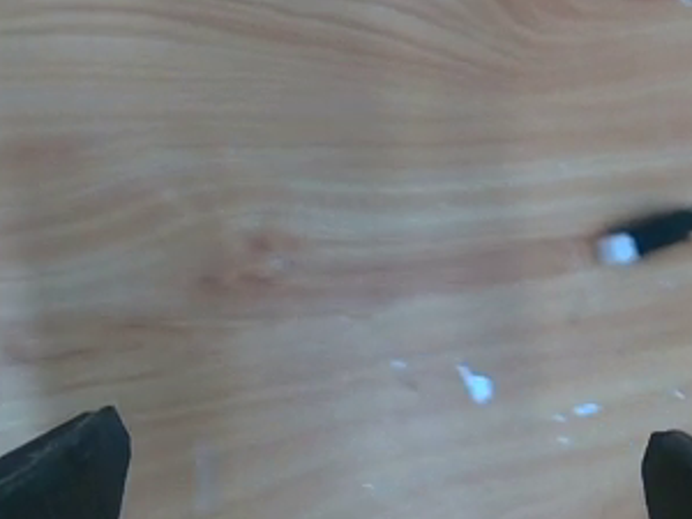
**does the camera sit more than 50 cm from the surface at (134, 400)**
nope

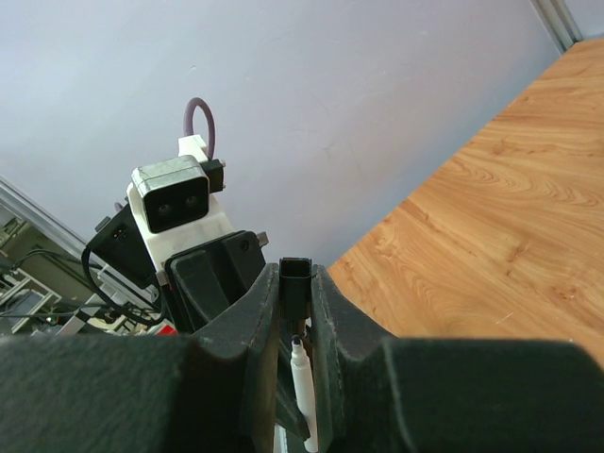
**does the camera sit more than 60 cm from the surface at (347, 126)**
yep

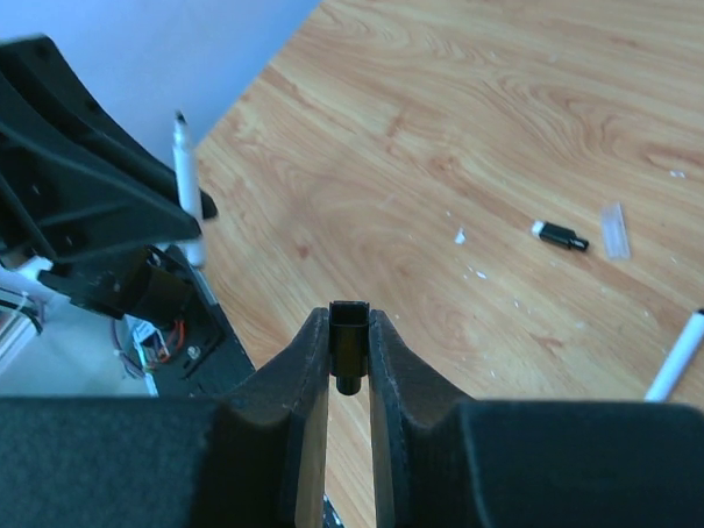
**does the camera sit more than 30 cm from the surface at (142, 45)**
yep

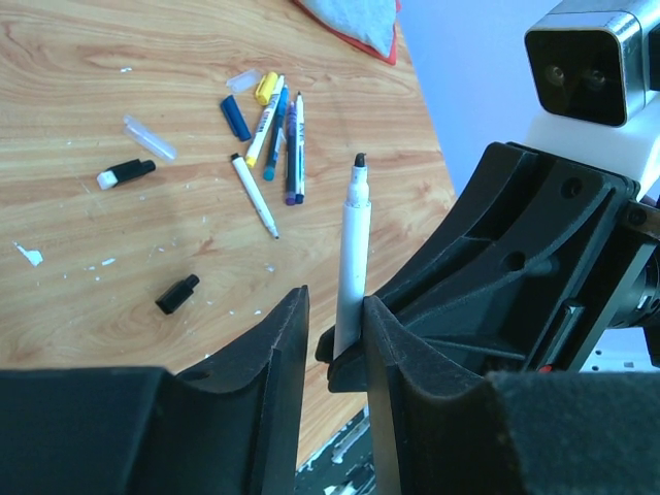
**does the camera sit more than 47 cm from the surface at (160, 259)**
nope

